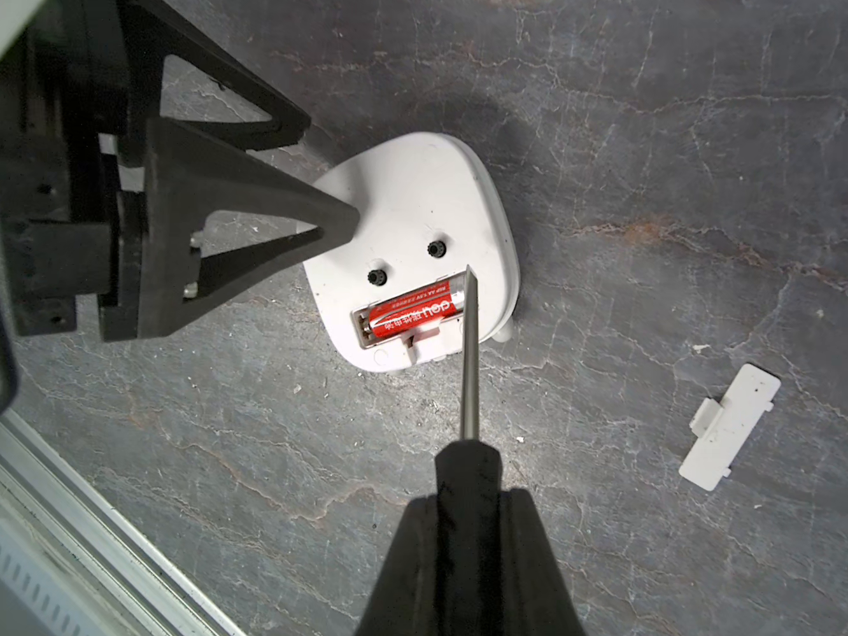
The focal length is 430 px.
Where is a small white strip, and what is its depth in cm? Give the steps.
Location: (723, 422)
Edges: (688, 480), (760, 369)
Apparent size = sqrt((760 - 688)**2 + (480 - 369)**2) = 132 px
True size ~ 5.7 cm
Depth = focal length * true size / apparent size = 430 * 5.7 / 132 = 18.6 cm
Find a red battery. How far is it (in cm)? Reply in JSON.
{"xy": [434, 303], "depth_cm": 19.1}
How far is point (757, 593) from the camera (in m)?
0.200
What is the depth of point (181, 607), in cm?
29.2
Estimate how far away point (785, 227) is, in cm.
18.1
